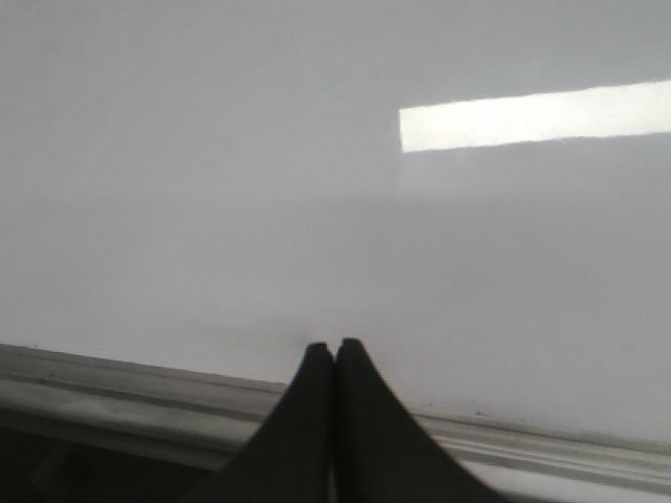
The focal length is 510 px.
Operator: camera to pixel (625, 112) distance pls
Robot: 21.3 cm.
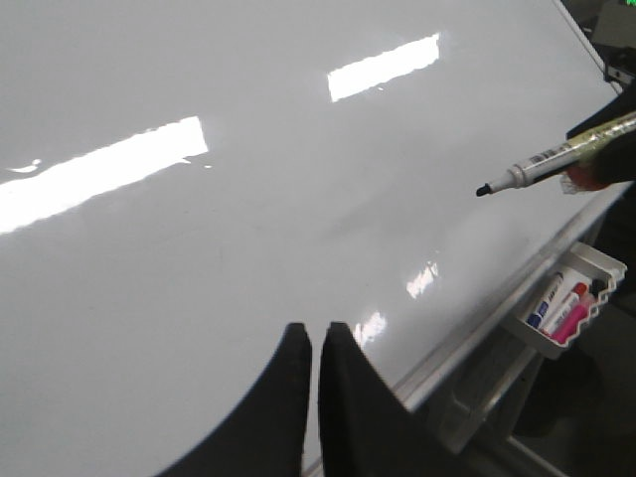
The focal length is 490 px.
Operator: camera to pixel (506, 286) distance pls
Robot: 42.0 cm.
